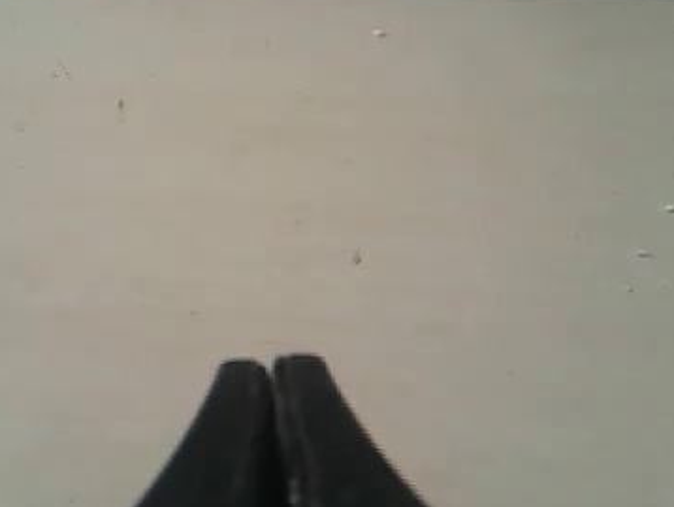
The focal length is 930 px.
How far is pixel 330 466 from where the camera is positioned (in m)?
0.090

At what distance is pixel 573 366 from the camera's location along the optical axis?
1.234 ft

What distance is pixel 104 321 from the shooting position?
38.0 cm

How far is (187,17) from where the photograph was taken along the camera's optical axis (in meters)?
0.615

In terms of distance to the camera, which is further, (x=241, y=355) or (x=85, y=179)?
(x=85, y=179)

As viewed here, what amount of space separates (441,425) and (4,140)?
28.3 centimetres

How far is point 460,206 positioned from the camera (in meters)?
0.456

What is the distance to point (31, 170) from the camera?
464mm

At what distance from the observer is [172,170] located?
1.540 ft

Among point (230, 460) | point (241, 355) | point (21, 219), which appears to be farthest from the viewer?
point (21, 219)

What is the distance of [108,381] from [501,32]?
1.239 ft

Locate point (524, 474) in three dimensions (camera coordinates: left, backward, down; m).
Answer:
(-0.064, -0.335, 0.075)

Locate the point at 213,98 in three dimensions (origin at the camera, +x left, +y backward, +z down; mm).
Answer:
(71, -529, -89)

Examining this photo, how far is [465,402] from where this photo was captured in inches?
14.09

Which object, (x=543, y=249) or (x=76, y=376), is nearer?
(x=76, y=376)

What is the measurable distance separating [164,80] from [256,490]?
0.482 metres

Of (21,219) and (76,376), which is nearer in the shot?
(76,376)

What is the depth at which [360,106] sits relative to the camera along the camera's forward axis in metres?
0.530

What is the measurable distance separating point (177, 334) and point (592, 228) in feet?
0.661

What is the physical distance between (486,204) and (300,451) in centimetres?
37.5

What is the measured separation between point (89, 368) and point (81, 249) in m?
0.076

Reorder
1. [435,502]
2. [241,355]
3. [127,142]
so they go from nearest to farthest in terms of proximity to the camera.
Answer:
1. [435,502]
2. [241,355]
3. [127,142]

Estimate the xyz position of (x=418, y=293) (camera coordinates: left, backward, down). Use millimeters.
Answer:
(-35, -404, 17)
